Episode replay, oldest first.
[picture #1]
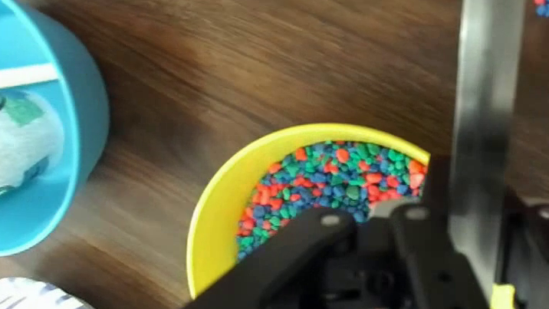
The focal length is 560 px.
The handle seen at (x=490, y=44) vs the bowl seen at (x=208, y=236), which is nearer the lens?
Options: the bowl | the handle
the handle
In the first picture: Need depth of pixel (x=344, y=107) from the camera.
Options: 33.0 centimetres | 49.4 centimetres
33.0 centimetres
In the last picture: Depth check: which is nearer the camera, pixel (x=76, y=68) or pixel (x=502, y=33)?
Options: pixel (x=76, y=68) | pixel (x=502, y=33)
pixel (x=502, y=33)
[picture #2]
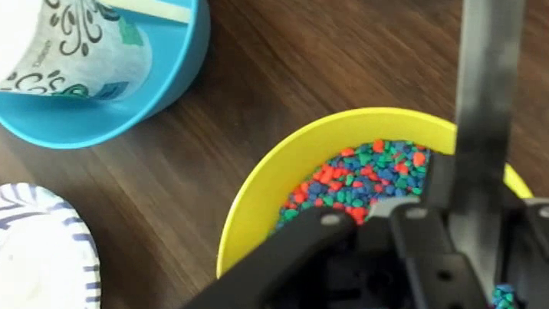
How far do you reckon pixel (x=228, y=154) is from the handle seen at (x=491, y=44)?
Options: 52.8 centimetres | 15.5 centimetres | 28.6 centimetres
28.6 centimetres
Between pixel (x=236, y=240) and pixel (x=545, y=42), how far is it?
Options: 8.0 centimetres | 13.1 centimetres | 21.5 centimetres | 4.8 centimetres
21.5 centimetres
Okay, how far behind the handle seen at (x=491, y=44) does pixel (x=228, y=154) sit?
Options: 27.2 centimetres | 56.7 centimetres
27.2 centimetres
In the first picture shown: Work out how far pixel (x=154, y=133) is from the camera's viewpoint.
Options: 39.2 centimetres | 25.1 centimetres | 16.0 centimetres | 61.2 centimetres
39.2 centimetres
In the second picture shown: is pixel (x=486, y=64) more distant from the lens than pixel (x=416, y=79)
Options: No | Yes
No
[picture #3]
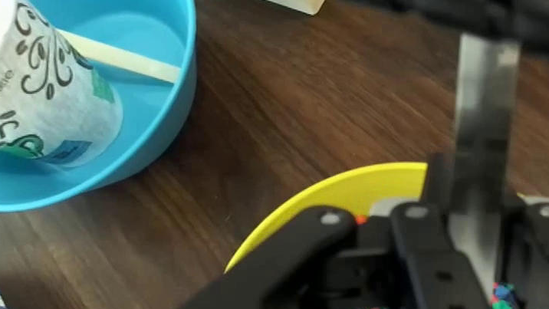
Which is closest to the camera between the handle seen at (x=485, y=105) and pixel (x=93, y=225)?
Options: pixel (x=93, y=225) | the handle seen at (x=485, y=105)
the handle seen at (x=485, y=105)
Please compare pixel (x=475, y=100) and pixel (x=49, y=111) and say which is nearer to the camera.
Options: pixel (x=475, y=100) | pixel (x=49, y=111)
pixel (x=475, y=100)
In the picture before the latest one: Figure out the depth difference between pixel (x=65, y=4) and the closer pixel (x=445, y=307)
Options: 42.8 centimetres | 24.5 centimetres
24.5 centimetres
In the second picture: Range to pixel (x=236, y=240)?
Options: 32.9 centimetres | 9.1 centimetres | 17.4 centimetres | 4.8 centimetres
32.9 centimetres
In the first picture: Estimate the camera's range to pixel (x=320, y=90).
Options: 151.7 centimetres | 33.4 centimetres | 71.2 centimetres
33.4 centimetres
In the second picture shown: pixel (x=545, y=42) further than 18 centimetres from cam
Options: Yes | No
Yes
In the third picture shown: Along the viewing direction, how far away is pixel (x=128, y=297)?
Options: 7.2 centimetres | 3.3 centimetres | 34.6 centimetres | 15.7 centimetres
34.6 centimetres
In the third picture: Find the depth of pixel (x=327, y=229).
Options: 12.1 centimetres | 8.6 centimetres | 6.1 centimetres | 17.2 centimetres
12.1 centimetres
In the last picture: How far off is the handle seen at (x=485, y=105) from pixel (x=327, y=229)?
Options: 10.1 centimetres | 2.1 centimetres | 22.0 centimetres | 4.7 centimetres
4.7 centimetres
